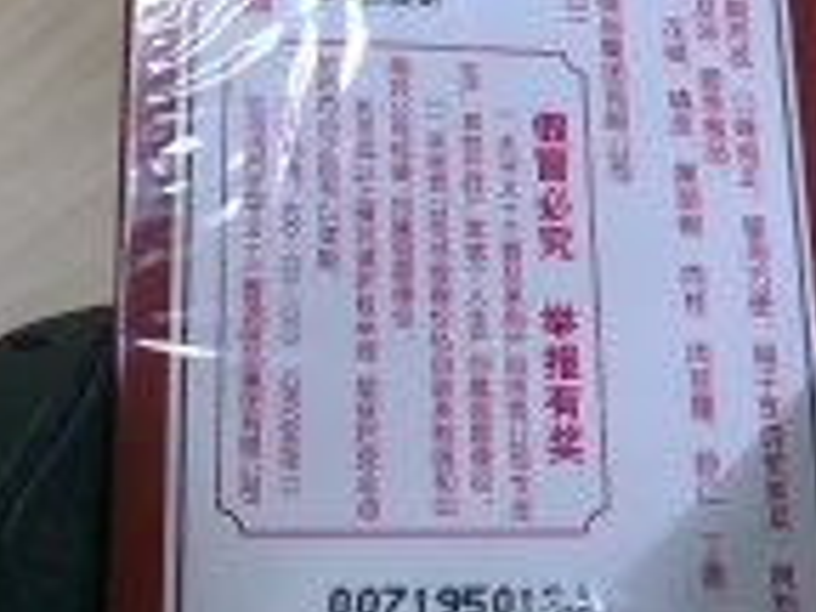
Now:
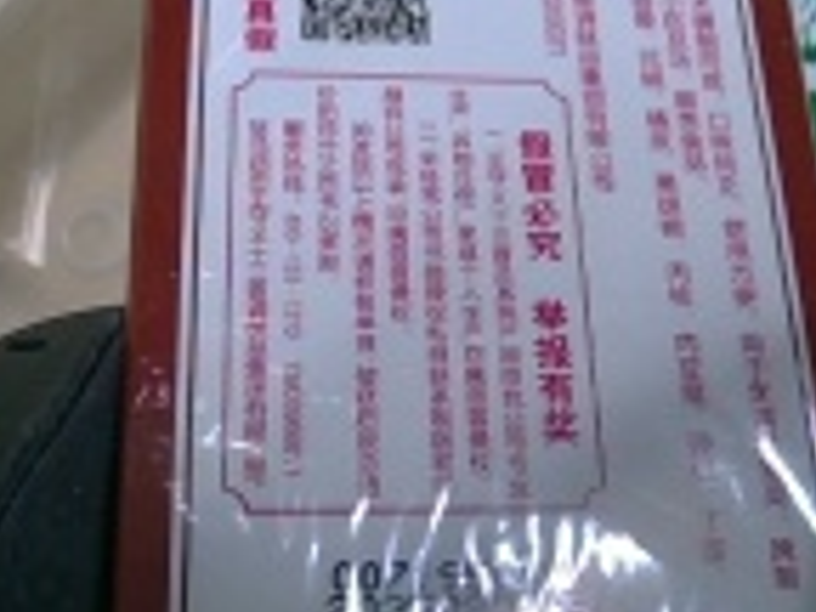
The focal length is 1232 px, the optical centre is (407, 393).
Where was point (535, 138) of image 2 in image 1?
moved
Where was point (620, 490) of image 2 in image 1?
moved
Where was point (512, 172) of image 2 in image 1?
moved
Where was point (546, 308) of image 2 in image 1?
moved
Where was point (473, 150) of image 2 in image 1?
moved
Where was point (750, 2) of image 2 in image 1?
moved
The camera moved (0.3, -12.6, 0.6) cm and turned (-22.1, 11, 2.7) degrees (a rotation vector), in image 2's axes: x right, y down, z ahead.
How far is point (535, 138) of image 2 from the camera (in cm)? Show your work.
Same point in image 1: it moved, so can't triangulate
Depth ≈ 9.6 cm
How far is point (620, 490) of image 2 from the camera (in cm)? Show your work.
Same point in image 1: it moved, so can't triangulate
Depth ≈ 8.6 cm
